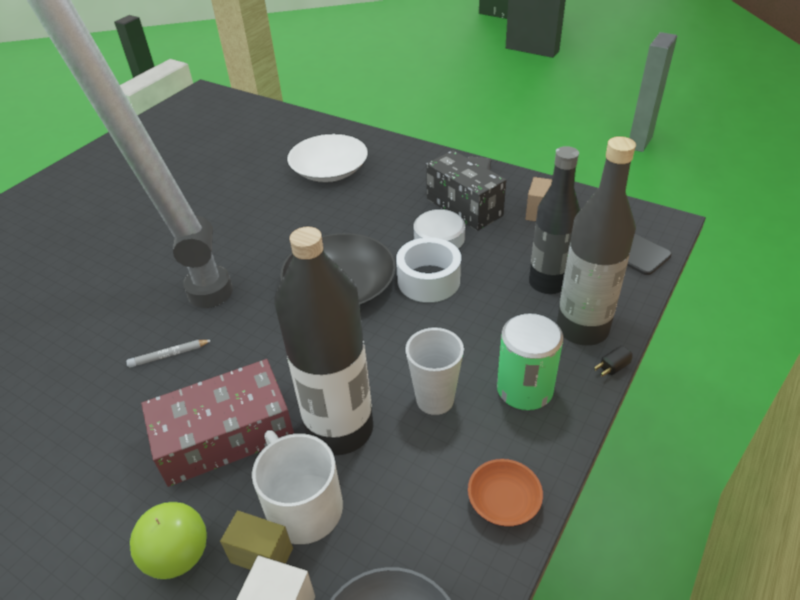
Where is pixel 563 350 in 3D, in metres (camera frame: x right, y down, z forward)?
(0.231, 0.071, 0.931)

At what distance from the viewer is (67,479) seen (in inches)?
32.05

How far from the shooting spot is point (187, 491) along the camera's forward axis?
2.607 feet

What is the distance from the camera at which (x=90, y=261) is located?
1122 millimetres

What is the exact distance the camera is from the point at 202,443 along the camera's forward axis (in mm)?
776

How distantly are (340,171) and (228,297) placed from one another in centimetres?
38.3

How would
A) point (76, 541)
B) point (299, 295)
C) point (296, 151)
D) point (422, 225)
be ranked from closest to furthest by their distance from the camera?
point (299, 295), point (76, 541), point (422, 225), point (296, 151)

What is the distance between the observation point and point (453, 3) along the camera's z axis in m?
3.914

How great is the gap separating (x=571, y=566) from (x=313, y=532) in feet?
3.035

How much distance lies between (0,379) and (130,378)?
18.9cm

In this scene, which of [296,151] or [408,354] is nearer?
[408,354]

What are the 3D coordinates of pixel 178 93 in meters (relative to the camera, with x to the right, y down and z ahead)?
(-0.527, -0.491, 1.568)

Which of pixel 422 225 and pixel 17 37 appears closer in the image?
pixel 422 225

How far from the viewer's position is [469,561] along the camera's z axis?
717mm

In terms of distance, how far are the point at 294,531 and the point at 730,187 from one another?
2.291 m

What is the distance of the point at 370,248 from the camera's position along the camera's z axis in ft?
3.541

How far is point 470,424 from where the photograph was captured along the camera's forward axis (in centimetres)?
84.7
